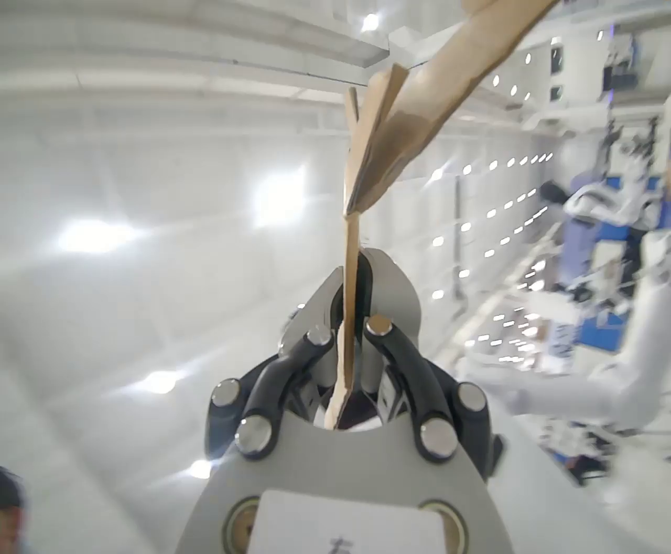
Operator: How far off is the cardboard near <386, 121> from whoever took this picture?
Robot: 3.3 inches
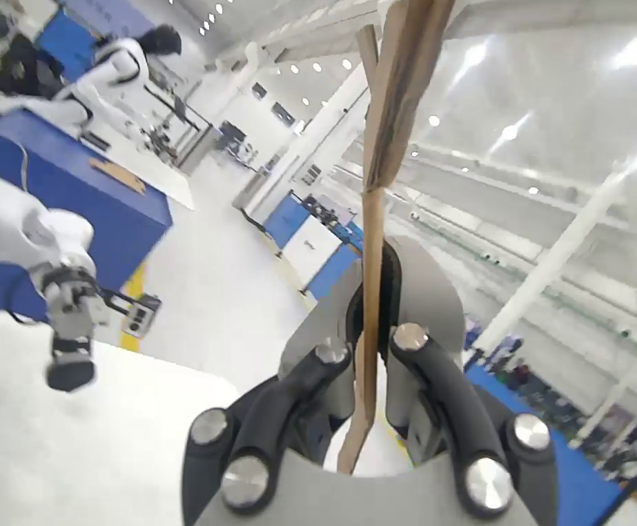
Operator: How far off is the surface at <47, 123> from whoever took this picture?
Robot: 55.0 inches
